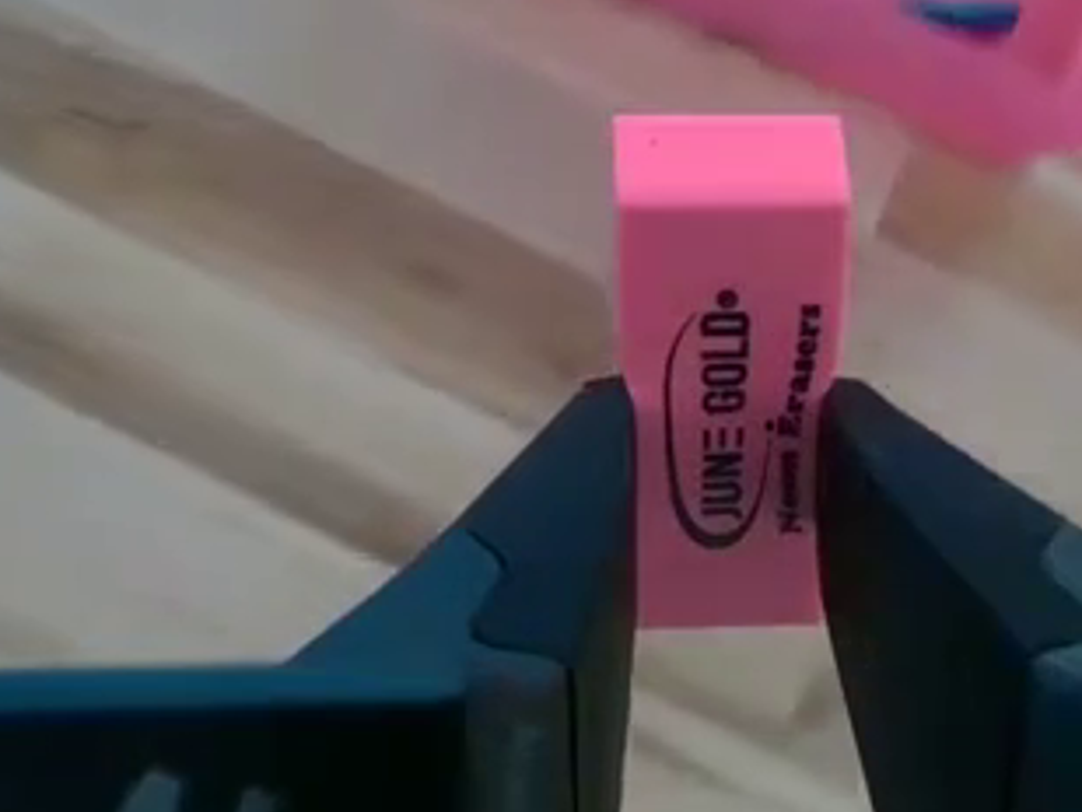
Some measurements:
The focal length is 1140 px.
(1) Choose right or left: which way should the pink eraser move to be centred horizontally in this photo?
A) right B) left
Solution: B
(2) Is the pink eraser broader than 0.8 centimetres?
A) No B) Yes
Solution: B
